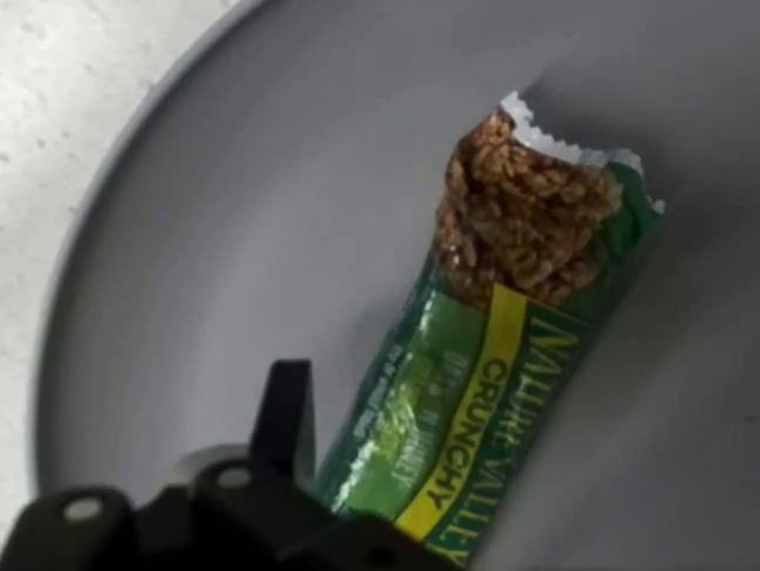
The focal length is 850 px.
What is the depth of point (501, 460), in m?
0.19
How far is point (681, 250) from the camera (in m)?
0.21
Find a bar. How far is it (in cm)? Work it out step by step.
Pixel: (468, 385)
Endpoints: (410, 295), (572, 375)
Apparent size = sqrt((572 - 410)^2 + (375 - 295)^2) = 181 px
Physical size ≈ 4.0 cm
Distance from the camera = focal length * physical size / apparent size = 850 * 4.0 / 181 = 18.8 cm
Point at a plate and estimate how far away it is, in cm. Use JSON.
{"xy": [213, 256], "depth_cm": 19.9}
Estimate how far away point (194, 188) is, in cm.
19.2
